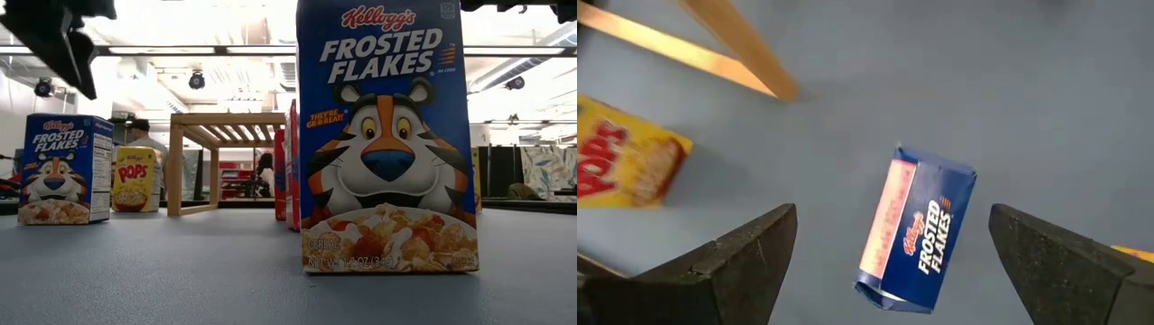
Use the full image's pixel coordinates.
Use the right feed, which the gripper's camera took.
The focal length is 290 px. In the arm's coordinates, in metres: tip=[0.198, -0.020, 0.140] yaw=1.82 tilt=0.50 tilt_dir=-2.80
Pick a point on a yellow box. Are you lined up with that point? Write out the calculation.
Yellow box: pixel (627, 167)
Where the gripper would land: (892, 215)
Offset right in the picture ~ -0.207 m
Offset up in the picture ~ 0.035 m
Picture right, in the arm's axes = (cos(yaw), sin(yaw)) = (cos(1.82), sin(1.82)) = (-0.247, 0.969)
Picture up, in the arm's axes = (-sin(yaw), cos(yaw)) = (-0.969, -0.247)
Move = offset right * picture right + offset up * picture up = -0.207 * (-0.247, 0.969) + 0.035 * (-0.969, -0.247) = (0.017, -0.209) m
New position = tip + move = (0.198, -0.020) + (0.017, -0.209) = (0.215, -0.229) m
Length of the move = sqrt(0.017**2 + (-0.209)**2) = 0.210 m
Lined up (within 0.02 m)? 0.210 >= 0.02, so no
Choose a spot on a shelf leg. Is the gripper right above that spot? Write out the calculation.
Shelf leg: pixel (748, 50)
Where the gripper would land: (892, 215)
Offset right in the picture ~ -0.097 m
Offset up in the picture ~ 0.110 m
Picture right, in the arm's axes = (cos(yaw), sin(yaw)) = (cos(1.82), sin(1.82)) = (-0.247, 0.969)
Picture up, in the arm's axes = (-sin(yaw), cos(yaw)) = (-0.969, -0.247)
Move = offset right * picture right + offset up * picture up = -0.097 * (-0.247, 0.969) + 0.110 * (-0.969, -0.247) = (-0.083, -0.121) m
New position = tip + move = (0.198, -0.020) + (-0.083, -0.121) = (0.115, -0.141) m
Length of the move = sqrt((-0.083)**2 + (-0.121)**2) = 0.147 m
Lined up (within 0.02 m)? 0.147 >= 0.02, so no
